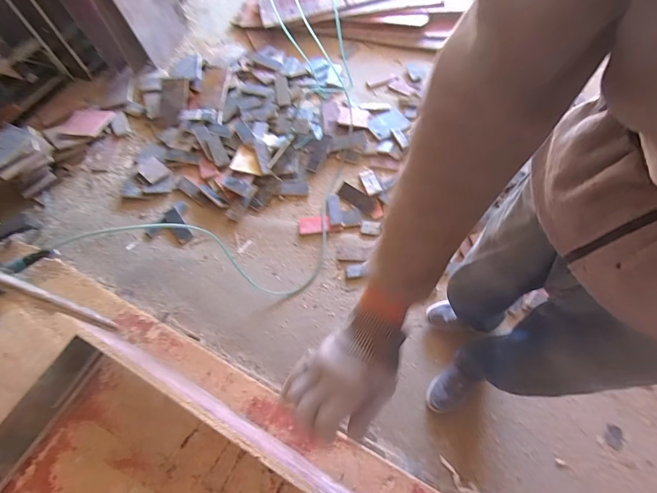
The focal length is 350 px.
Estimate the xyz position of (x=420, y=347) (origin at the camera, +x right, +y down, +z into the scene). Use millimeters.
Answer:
(321, 352, 1226)

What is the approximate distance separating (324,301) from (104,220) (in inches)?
43.28

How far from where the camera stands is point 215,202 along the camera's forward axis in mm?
1583

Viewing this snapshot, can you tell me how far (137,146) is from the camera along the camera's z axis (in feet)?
6.063

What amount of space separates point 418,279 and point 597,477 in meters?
1.130

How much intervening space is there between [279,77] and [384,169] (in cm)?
87.4

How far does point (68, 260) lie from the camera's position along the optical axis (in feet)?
4.861

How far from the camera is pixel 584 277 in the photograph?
1.420 ft

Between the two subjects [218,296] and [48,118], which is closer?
[218,296]

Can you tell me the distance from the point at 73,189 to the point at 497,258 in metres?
1.870

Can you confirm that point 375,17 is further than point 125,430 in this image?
Yes

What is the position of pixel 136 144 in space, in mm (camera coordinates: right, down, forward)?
(-1009, -535, 1851)

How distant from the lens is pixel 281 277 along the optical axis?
1426 mm

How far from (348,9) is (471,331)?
206.1 cm

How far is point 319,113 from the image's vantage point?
6.291 ft

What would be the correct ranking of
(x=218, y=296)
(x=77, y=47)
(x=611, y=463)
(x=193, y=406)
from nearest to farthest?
(x=193, y=406) → (x=611, y=463) → (x=218, y=296) → (x=77, y=47)

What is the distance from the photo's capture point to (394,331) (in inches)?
15.81

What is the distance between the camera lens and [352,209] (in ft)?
5.147

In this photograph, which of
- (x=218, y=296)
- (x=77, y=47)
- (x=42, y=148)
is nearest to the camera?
(x=218, y=296)

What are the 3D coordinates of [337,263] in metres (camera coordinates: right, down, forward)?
(0.036, 0.070, 1.436)

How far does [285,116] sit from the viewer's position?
1.842m

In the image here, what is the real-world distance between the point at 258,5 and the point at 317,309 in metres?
2.032

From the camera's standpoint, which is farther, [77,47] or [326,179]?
[77,47]
